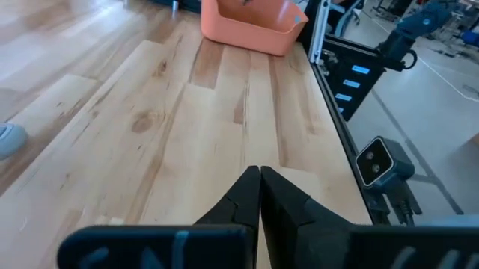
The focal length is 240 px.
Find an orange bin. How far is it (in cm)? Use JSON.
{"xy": [250, 30], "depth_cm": 44.5}
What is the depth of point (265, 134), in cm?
29.9
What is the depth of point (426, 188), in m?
1.635
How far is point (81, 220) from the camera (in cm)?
17.3
